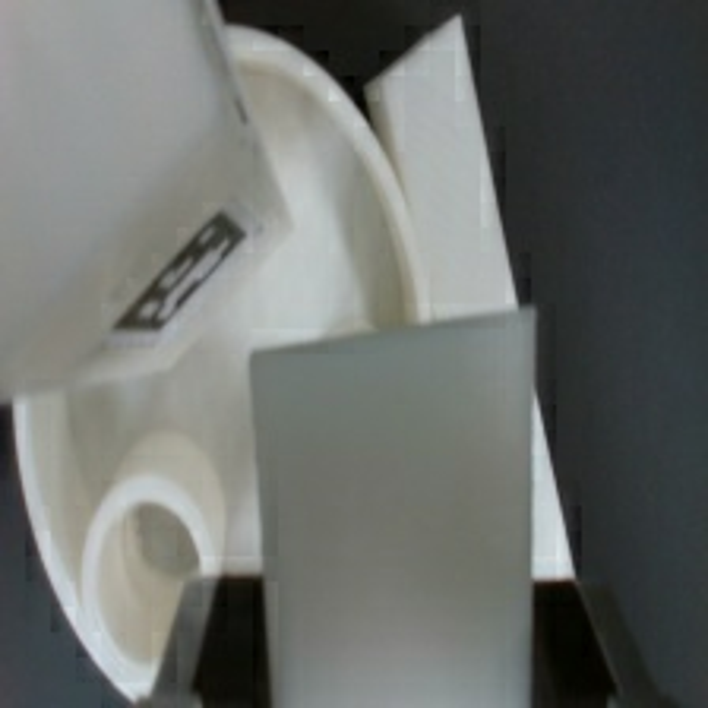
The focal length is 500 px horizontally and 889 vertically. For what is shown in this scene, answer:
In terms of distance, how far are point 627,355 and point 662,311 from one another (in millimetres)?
14

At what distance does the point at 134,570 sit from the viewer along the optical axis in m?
0.143

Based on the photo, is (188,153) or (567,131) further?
(567,131)

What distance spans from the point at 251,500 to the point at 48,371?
82 millimetres

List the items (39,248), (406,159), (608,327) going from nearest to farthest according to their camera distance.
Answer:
(39,248) < (406,159) < (608,327)

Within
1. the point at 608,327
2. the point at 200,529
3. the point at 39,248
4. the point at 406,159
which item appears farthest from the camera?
the point at 608,327

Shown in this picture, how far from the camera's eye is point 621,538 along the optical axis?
180mm

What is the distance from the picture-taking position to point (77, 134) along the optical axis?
56mm

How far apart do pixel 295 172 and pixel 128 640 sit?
0.084m

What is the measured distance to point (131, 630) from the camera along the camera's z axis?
135mm

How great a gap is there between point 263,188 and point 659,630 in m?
0.178

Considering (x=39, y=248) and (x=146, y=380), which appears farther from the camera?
(x=146, y=380)

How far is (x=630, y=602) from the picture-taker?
7.26 inches

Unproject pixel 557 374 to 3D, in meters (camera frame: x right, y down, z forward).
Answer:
(0.067, 0.005, 0.168)

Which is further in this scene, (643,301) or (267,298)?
(643,301)

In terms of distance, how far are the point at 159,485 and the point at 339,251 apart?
6.2cm

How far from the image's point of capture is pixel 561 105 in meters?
0.156

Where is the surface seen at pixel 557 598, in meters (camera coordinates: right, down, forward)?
(0.032, 0.023, 0.082)

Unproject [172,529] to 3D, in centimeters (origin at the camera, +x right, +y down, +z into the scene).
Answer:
(-5.5, 3.0, 14.8)

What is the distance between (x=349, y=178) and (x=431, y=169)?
0.025 m

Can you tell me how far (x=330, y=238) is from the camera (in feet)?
0.469

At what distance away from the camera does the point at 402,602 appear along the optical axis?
0.070 m

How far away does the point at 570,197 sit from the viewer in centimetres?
16.0
